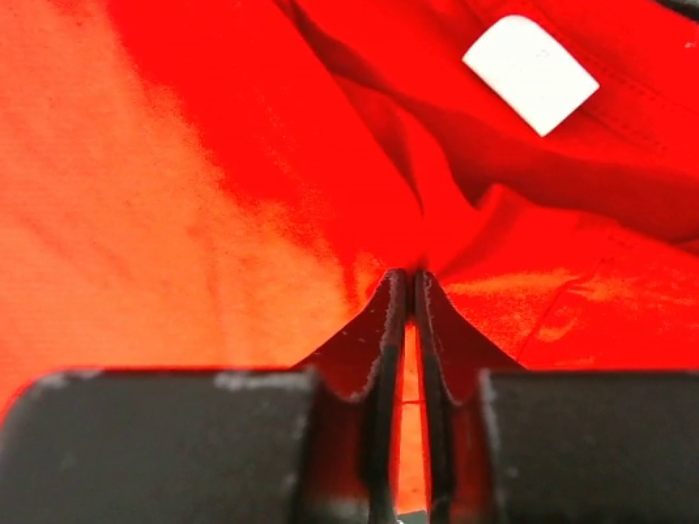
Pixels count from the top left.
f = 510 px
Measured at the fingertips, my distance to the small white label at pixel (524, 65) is seven centimetres.
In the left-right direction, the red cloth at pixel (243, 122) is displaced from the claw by five centimetres left.
